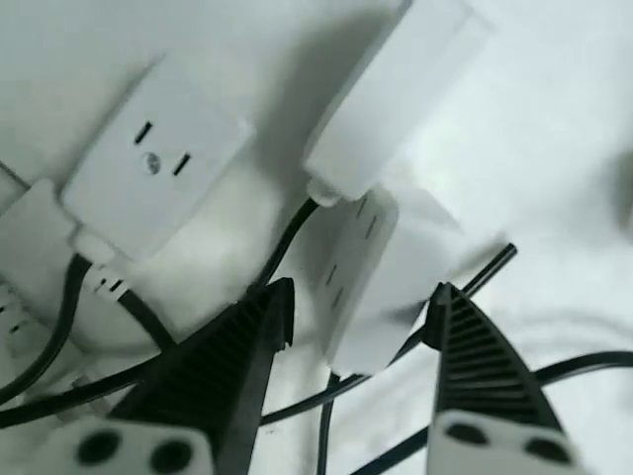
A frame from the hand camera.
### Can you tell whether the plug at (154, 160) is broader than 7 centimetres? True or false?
false

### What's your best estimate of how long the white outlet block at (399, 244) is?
5.5 centimetres

